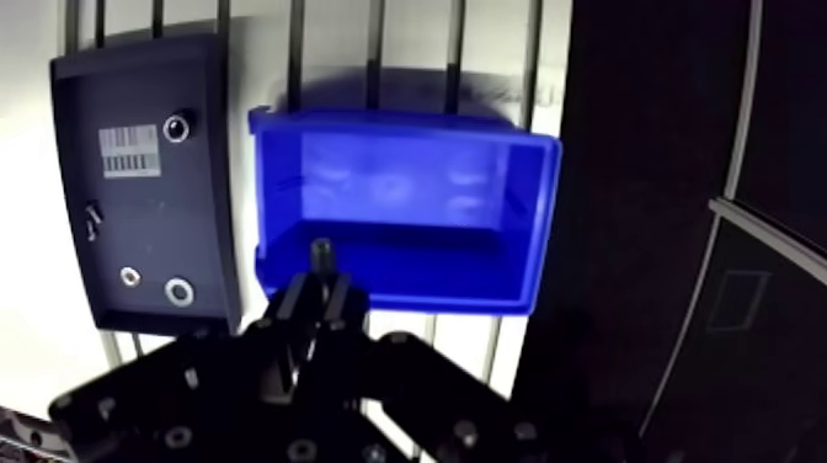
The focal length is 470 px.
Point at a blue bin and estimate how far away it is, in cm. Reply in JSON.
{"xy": [423, 189], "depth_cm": 31.1}
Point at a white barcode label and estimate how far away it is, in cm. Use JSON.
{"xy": [131, 154], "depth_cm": 28.6}
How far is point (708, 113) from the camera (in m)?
1.223
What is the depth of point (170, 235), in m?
0.311
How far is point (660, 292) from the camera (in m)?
1.457
